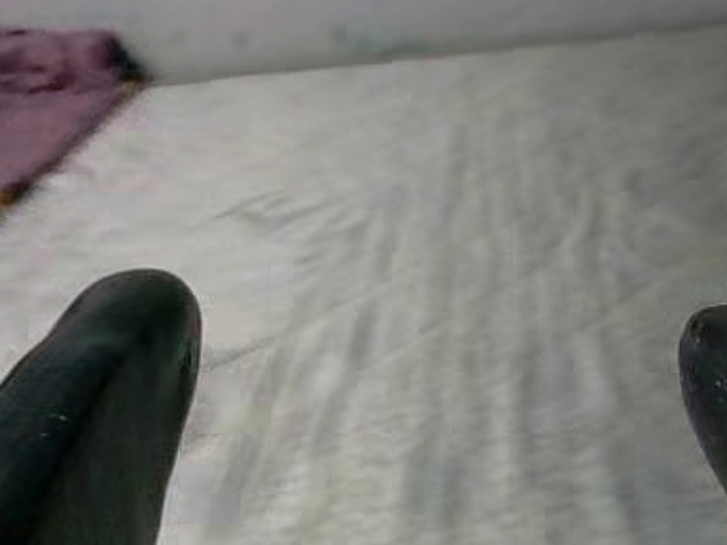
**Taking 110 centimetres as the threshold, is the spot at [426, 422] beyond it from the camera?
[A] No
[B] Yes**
[A]

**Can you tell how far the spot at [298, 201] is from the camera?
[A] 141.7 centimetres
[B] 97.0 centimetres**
[B]

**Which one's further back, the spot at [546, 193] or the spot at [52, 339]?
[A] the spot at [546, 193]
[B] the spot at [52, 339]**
[A]

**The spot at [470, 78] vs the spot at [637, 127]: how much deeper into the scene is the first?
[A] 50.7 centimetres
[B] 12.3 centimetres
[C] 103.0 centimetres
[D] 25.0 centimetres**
[D]

